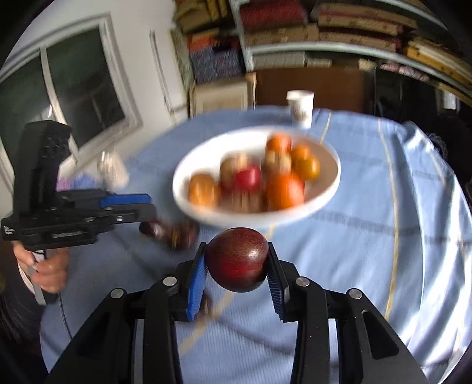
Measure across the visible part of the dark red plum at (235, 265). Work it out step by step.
True span ≈ 3.8 cm
Edge pixels: (233, 292), (239, 227)
Span in pixels = √((239 − 233)² + (292 − 227)²) = 65 px
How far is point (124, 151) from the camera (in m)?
1.190
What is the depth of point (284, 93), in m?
1.110
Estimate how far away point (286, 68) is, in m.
0.989
